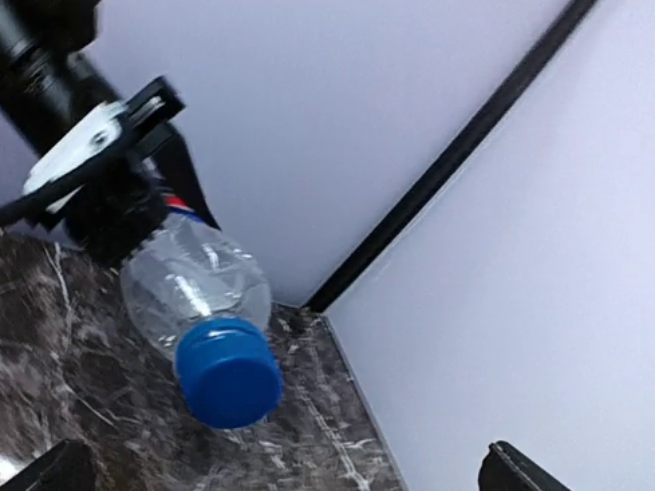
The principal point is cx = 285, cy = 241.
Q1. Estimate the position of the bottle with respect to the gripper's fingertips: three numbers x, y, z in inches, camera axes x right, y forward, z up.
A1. (-1.2, 2.4, 1.4)

